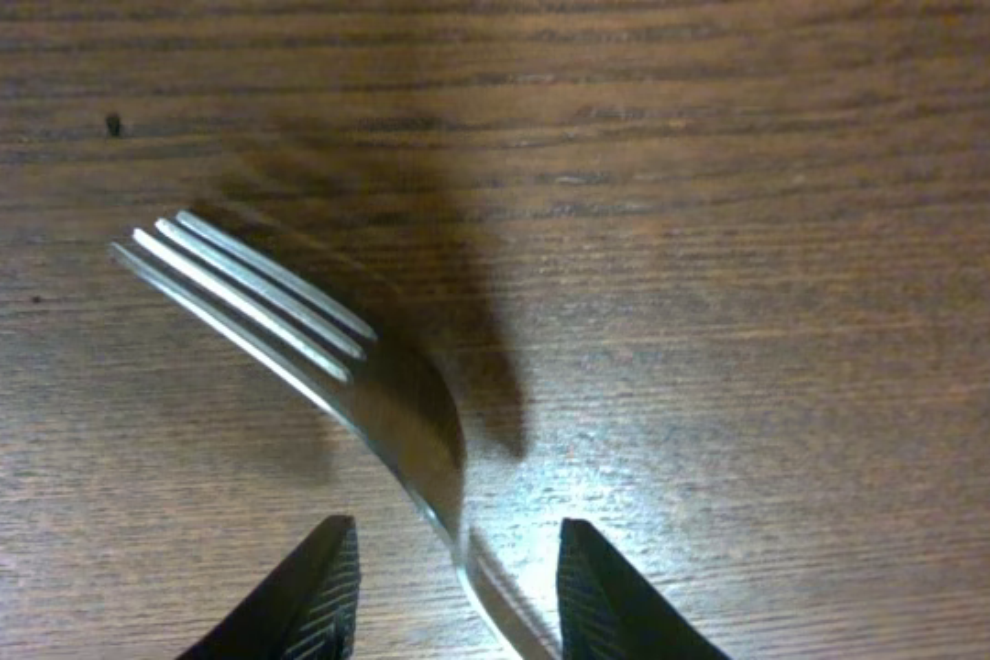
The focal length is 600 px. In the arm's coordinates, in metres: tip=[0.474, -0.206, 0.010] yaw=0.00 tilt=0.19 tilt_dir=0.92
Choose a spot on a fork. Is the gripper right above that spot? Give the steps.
Fork: at (352, 369)
Where the gripper would land: (441, 500)
Error right in the image ≈ -0.015 m
Error up in the image ≈ 0.027 m
Image right, in the arm's axes = (cos(yaw), sin(yaw)) = (cos(0.00), sin(0.00)) = (1.000, 0.000)
Image up, in the arm's axes = (-sin(yaw), cos(yaw)) = (0.000, 1.000)
Move = error right × image right + error up × image up = -0.015 × (1.000, 0.000) + 0.027 × (0.000, 1.000) = (-0.015, 0.027) m
New position = tip + move = (0.474, -0.206) + (-0.015, 0.027) = (0.459, -0.179) m
Distance to move = √((-0.015)² + 0.027²) = 0.031 m
Lined up (within 0.02 m)? 0.031 ≥ 0.02, so no
